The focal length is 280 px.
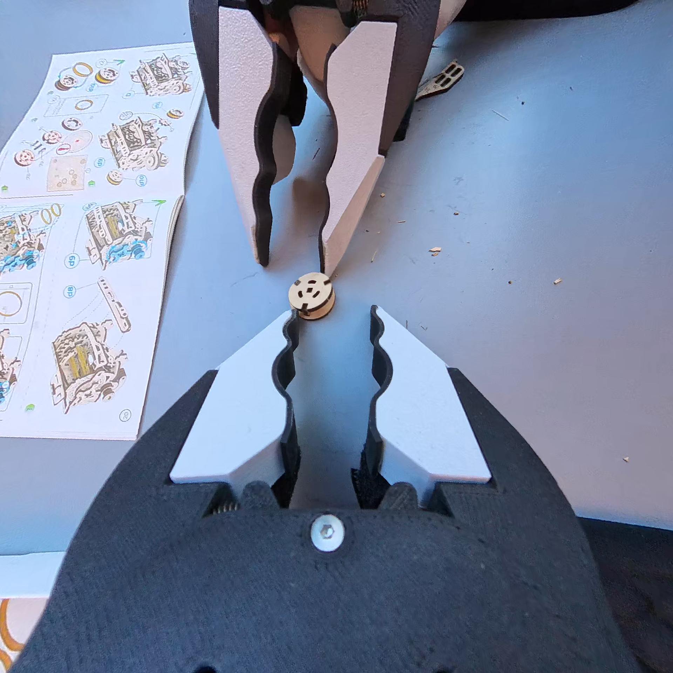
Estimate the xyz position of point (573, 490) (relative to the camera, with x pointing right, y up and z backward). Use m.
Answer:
(0.105, -0.068, -0.125)

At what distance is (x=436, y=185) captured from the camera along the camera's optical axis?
175mm

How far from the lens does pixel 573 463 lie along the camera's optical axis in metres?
0.128

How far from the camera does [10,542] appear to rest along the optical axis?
0.453ft

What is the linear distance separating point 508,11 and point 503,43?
0.086 ft

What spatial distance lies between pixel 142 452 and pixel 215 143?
0.214m

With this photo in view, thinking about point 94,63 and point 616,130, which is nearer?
point 616,130

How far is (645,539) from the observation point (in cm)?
10.8

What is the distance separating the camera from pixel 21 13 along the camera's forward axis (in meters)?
0.264

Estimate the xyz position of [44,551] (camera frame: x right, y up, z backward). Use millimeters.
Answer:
(-141, -103, -136)

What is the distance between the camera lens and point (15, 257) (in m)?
0.179

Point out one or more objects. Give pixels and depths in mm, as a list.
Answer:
- open instruction booklet (83, 236): 179 mm
- grey table (510, 218): 165 mm
- small round wooden disc (312, 297): 149 mm

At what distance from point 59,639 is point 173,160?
0.234m

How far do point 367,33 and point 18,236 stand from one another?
0.236 metres

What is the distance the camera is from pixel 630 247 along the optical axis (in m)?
0.154

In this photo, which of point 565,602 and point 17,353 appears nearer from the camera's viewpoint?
point 565,602

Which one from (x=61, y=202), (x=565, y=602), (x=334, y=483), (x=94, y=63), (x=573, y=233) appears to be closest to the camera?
(x=565, y=602)

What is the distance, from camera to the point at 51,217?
18.6cm
